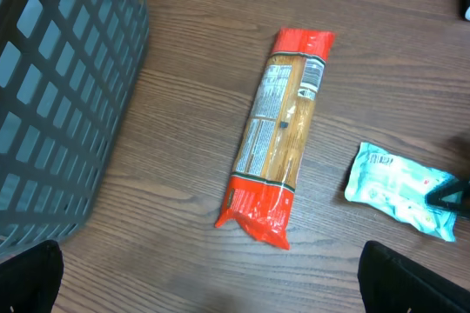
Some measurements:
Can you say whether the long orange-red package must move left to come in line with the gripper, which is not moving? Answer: Yes
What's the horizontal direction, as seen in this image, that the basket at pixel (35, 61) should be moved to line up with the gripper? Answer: Right
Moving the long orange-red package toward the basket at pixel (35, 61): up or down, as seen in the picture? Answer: Up
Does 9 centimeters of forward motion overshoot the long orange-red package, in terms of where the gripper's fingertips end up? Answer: No
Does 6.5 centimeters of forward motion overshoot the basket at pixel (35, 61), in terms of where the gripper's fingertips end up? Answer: No
